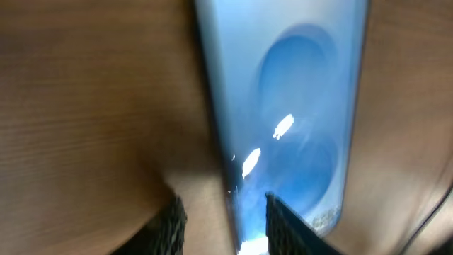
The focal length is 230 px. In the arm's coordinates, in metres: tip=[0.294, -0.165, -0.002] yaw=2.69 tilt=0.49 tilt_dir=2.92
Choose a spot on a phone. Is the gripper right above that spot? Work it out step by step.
Phone: at (282, 44)
Where the gripper would land: (211, 191)
Gap right in the image ≈ 0.030 m
Gap up in the image ≈ 0.064 m
Image right, in the arm's axes = (cos(yaw), sin(yaw)) = (cos(2.69), sin(2.69)) = (-0.900, 0.436)
Image up, in the arm's axes = (-sin(yaw), cos(yaw)) = (-0.436, -0.900)
Move = gap right × image right + gap up × image up = 0.030 × (-0.900, 0.436) + 0.064 × (-0.436, -0.900) = (-0.055, -0.045) m
Target = tip + move = (0.294, -0.165) + (-0.055, -0.045) = (0.239, -0.210) m
Distance to move = √((-0.055)² + (-0.045)²) = 0.071 m
Lined up (within 0.02 m)? 0.071 ≥ 0.02, so no
